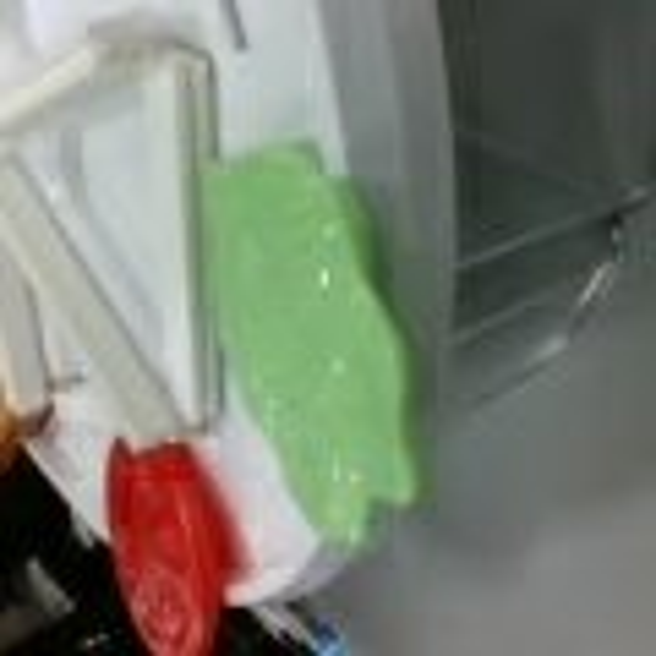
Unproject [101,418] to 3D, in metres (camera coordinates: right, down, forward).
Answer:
(-0.072, 0.018, 0.237)

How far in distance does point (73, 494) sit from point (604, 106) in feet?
0.69

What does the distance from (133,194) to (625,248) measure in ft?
0.38

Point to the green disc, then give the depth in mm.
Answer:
(308, 330), 135 mm

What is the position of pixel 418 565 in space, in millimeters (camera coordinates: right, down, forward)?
(24, 81, 316)

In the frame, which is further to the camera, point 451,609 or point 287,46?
point 451,609

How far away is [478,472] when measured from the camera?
0.890ft

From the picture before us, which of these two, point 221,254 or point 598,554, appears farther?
point 598,554

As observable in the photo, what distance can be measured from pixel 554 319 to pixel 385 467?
112 mm

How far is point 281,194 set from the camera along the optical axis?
0.424 feet

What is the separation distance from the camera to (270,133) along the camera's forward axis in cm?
14.2

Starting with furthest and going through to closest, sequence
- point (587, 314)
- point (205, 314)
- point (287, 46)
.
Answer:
1. point (587, 314)
2. point (205, 314)
3. point (287, 46)

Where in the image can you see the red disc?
[166, 538]

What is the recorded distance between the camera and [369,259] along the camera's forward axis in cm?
11.7

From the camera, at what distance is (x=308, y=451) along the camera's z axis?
150mm

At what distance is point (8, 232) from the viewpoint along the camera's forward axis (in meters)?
0.20

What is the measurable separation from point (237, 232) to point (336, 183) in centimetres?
3.7

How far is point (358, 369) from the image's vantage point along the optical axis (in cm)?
12.4

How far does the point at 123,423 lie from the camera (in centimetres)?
19.1
